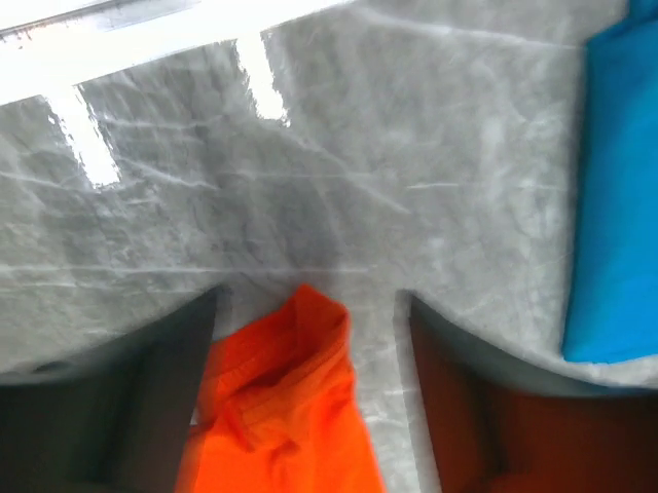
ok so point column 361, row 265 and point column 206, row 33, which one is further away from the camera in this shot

It's point column 361, row 265.

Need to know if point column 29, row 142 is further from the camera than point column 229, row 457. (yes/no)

no

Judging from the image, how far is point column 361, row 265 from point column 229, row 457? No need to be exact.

Looks like 130 mm.

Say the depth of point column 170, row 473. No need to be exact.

Around 96 mm.

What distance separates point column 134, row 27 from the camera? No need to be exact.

Around 159 mm.

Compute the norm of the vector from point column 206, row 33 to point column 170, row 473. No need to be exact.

About 161 mm.

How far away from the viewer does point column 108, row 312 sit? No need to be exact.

Close to 198 mm.

